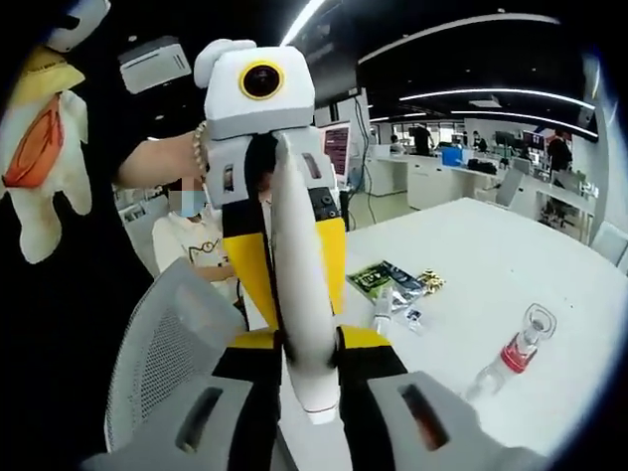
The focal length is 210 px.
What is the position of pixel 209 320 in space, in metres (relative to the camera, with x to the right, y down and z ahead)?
(-0.173, 0.141, 0.297)

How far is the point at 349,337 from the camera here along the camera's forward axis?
3.50 inches

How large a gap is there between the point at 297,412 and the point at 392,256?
1.434 ft

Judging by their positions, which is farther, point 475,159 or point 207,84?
point 475,159

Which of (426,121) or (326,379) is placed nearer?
(326,379)

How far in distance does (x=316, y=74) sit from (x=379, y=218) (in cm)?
241.1

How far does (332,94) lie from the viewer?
1.756ft

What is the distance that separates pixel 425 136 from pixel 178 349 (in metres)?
4.80

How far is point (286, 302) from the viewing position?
8.5 cm

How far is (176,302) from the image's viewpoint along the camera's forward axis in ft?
0.81

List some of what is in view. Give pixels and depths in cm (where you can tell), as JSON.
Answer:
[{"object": "red-banded bottle", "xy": [515, 352]}, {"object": "small tube", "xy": [382, 308], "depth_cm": 32.7}, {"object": "green sachet", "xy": [378, 277], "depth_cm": 45.3}]

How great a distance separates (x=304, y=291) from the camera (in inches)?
3.32

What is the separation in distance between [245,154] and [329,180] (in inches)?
2.30

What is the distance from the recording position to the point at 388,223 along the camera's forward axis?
0.74 meters

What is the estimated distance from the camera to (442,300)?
1.144 ft

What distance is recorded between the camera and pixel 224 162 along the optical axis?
0.12 meters

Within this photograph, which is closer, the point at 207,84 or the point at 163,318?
the point at 207,84

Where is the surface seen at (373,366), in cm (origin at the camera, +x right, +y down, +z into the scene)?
(2.3, 5.0, 6.7)
